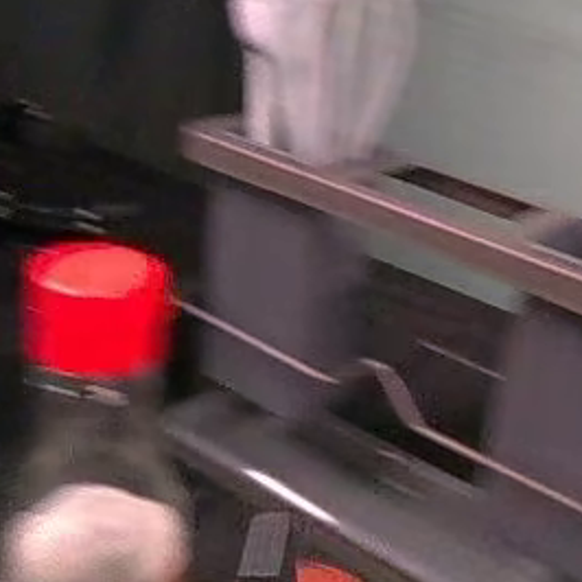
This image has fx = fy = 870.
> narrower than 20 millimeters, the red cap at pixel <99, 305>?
No
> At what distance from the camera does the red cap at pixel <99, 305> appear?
~198 millimeters
